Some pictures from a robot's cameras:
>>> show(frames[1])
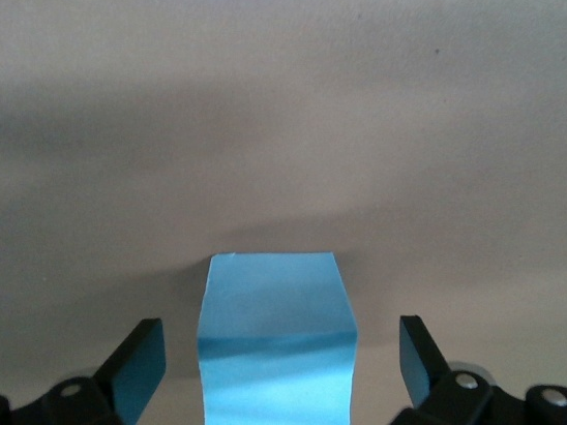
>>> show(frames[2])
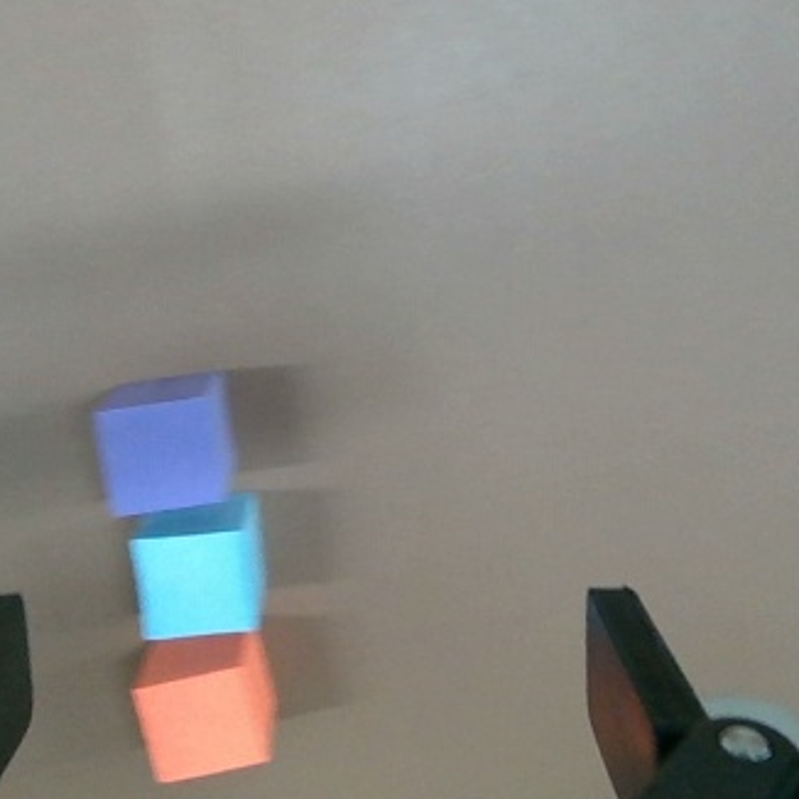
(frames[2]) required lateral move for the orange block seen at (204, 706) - left
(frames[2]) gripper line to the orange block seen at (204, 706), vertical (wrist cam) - 23 cm down
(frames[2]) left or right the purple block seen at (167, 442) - left
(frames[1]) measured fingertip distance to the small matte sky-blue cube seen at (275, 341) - 2 cm
